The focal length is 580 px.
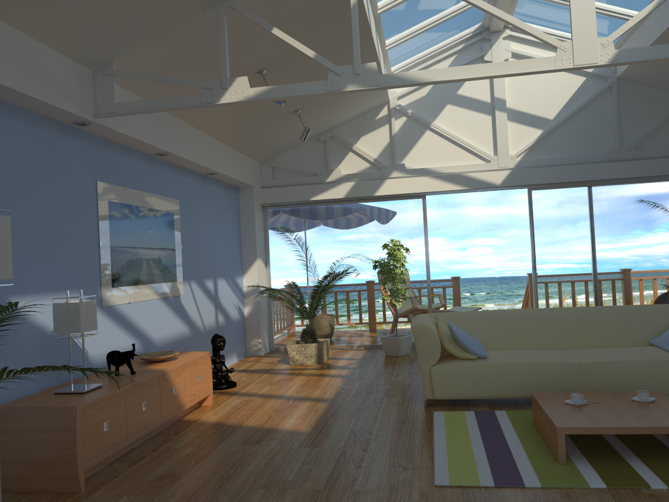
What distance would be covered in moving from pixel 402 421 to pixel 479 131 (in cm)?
456

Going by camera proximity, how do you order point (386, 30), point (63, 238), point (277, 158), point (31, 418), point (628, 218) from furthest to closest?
1. point (277, 158)
2. point (628, 218)
3. point (386, 30)
4. point (63, 238)
5. point (31, 418)

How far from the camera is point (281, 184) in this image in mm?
7831

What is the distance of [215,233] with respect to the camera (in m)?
6.65

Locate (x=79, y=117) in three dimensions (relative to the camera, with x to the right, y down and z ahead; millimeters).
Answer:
(-1694, -887, 3848)

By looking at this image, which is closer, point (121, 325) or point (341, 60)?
point (121, 325)

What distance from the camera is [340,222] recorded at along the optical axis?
7.77m

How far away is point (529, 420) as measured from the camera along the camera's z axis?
3.92 meters

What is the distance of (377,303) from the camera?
7675 mm

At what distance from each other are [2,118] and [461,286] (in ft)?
38.6

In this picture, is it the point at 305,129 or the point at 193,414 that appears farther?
the point at 305,129

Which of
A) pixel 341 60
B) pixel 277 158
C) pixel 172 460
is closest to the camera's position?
pixel 172 460

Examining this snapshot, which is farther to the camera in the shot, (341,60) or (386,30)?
(386,30)

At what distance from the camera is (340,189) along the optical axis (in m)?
7.65

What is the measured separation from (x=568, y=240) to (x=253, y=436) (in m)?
4.99

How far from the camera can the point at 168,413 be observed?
4097 mm

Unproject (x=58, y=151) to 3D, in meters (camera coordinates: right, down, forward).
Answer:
(-1.85, -0.67, 3.89)

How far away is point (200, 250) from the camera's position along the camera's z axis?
620 centimetres

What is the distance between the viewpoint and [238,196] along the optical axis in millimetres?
7545

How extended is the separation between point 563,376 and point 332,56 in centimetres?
347

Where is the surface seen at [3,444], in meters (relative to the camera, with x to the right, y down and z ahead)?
(-1.78, 1.04, 3.12)

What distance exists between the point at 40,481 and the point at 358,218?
5.27m

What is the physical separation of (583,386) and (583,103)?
4.30 metres
